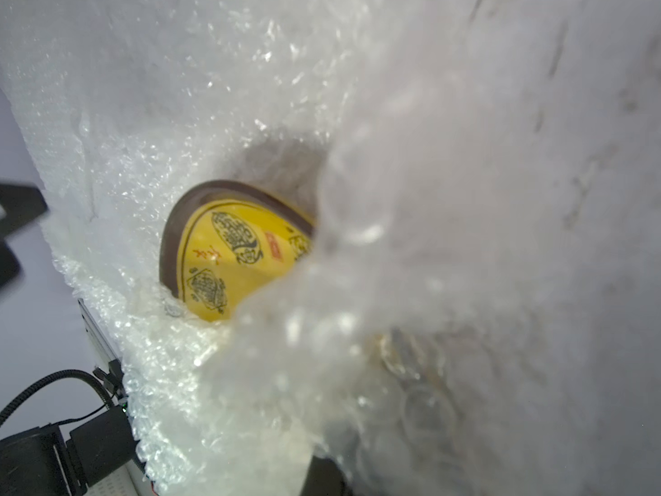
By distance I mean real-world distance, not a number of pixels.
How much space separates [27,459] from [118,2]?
0.396 m

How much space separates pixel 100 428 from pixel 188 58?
41.0 centimetres

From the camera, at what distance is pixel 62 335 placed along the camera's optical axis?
605mm

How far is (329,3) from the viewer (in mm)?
72

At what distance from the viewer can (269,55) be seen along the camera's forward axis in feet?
0.295

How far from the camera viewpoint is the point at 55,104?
0.820ft

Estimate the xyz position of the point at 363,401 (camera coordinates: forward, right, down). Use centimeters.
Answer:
(7.9, 0.9, 3.7)

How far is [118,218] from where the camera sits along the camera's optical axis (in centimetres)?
21.4

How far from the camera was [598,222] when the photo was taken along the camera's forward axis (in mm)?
50

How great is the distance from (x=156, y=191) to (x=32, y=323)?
614mm

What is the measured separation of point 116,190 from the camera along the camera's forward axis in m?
0.200

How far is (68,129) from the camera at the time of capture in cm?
24.0

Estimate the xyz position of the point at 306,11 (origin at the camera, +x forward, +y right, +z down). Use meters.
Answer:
(0.077, -0.006, -0.057)

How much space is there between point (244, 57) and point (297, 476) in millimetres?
125

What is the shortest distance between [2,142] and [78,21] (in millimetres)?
419

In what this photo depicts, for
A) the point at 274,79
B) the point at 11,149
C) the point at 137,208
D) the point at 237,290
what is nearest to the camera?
the point at 274,79

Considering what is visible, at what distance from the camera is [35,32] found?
0.239 metres

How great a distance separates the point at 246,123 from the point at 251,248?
0.041 m

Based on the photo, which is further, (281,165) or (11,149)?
(11,149)

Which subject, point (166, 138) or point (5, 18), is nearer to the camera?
point (166, 138)

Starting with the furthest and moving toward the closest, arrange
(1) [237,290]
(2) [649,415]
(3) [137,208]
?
(3) [137,208] > (1) [237,290] > (2) [649,415]

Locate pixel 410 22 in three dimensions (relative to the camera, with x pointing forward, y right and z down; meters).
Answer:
(0.061, 0.017, -0.044)

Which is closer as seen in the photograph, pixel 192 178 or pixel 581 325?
pixel 581 325
